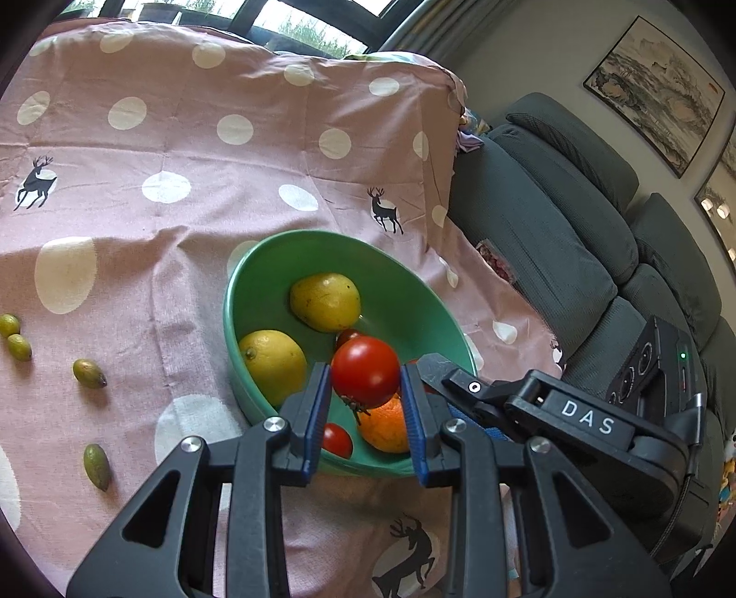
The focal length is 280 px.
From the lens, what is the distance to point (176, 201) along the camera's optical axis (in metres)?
0.256

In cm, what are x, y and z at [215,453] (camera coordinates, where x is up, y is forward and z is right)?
(-4.5, 6.6, -4.6)

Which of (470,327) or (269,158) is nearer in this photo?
(269,158)

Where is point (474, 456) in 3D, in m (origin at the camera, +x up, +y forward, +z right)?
(-0.041, 0.062, 0.028)

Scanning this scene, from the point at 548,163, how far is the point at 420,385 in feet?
3.165

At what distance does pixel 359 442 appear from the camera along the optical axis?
8.06 inches

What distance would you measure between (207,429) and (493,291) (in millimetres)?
589

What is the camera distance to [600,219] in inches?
24.98

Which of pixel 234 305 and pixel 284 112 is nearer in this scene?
pixel 234 305

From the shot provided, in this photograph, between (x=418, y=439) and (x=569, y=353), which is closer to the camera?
(x=418, y=439)

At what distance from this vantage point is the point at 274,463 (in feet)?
0.214

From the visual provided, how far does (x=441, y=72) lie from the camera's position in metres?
0.498

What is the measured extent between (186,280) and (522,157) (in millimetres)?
967

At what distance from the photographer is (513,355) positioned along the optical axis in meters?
0.506

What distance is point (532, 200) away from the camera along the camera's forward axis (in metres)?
0.665

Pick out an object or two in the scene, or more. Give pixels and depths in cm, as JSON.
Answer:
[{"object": "green bowl", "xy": [258, 400], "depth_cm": 11.6}, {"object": "tomato", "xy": [365, 370], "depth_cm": 11.8}]

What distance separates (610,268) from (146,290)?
3.333 feet

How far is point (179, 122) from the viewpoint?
298 mm
